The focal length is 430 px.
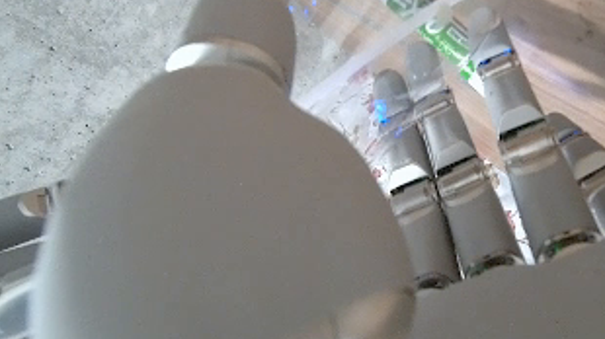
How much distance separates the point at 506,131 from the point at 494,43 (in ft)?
0.112

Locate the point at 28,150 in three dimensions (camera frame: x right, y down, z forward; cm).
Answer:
(-41.3, -2.8, 80.3)

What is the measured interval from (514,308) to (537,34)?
0.144 meters

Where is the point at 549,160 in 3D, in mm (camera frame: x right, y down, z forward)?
(64, -2, 102)

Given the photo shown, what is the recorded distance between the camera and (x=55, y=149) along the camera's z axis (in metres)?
0.816

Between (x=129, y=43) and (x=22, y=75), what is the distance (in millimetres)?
145

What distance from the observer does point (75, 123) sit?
31.74 inches

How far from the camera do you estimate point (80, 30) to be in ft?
2.432

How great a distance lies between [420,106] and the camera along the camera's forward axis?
0.138 metres

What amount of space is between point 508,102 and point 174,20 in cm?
73.6

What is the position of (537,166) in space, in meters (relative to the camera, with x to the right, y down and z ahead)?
(0.062, -0.001, 0.104)

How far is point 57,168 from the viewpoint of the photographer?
83.4cm

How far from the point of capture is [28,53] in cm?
73.5

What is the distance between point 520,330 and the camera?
0.055 metres

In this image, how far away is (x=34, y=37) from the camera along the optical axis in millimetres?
727

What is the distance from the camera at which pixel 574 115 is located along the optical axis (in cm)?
19.8
